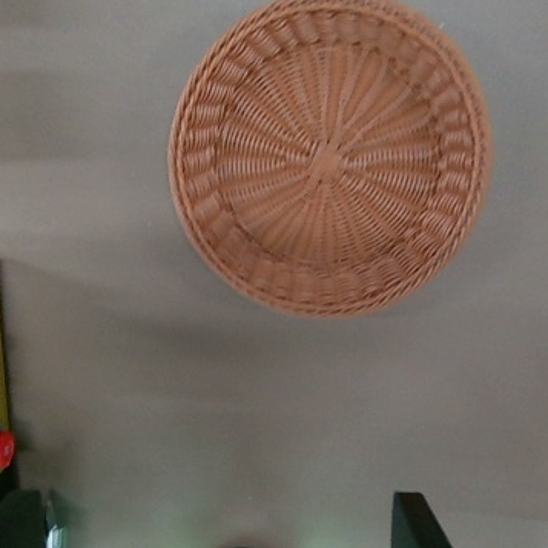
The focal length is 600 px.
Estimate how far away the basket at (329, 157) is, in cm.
54.2
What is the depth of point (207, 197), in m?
0.59
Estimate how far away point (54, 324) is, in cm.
68.0
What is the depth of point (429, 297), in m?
0.64
